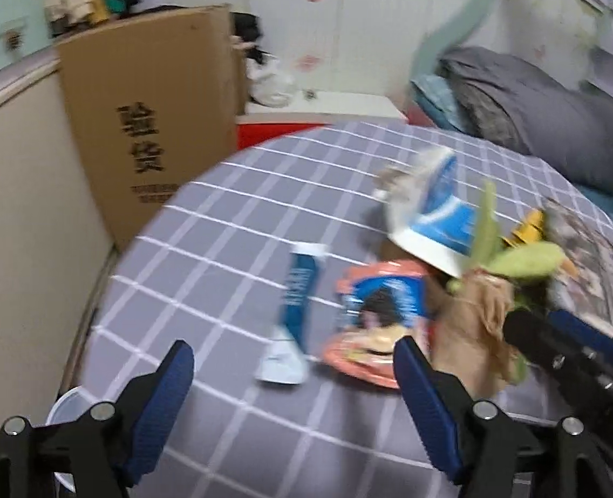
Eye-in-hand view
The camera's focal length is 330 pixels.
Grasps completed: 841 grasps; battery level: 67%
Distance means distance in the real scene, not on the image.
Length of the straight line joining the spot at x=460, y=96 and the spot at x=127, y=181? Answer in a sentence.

It's about 1253 millimetres.

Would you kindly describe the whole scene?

Several packages and a green item are gathered on a round table, with black gripper fingers in the foreground. A cardboard box stands behind the table on the left, and grey bedding is visible in the background on the right.

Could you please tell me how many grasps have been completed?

841 grasps

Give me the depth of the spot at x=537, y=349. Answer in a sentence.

The camera is 103 millimetres from the spot at x=537, y=349.

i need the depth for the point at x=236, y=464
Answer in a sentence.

The camera is 126 millimetres from the point at x=236, y=464.

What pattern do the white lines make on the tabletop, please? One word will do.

Checked

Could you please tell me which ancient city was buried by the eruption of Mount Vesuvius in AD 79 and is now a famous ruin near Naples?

Pompeii

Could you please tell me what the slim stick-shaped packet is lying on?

The slim packet is lying on the round table.

